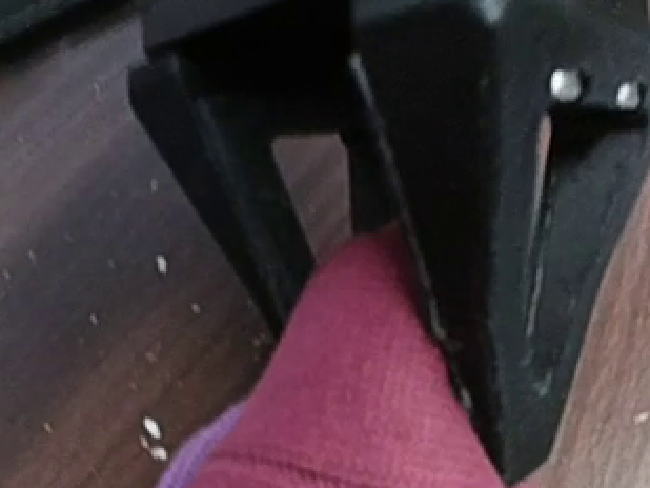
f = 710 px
Q: For the log: distance between the surface at column 230, row 293 and the surface at column 51, row 360 in mm?
A: around 49 mm
Q: For the log: distance between the surface at column 619, row 38 and the surface at column 131, row 34 in mm?
A: around 236 mm
Q: For the log: distance between the surface at column 495, row 74 and the surface at column 297, row 125 in mm?
A: around 56 mm
Q: What's the camera depth reading for the surface at column 51, row 360 in mm?
A: around 166 mm
Q: From this vantage point, how far off is the surface at column 230, row 293 in mm?
A: around 177 mm
Q: How far is the surface at column 297, row 125 from me, looking through this camera in mm?
A: around 123 mm
Q: Please compare the surface at column 131, row 34 and the surface at column 512, row 446 and say which is nearer to the camera.
A: the surface at column 512, row 446
Q: How far does the surface at column 495, row 74 lie from the point of view of this shot in mm?
A: around 72 mm
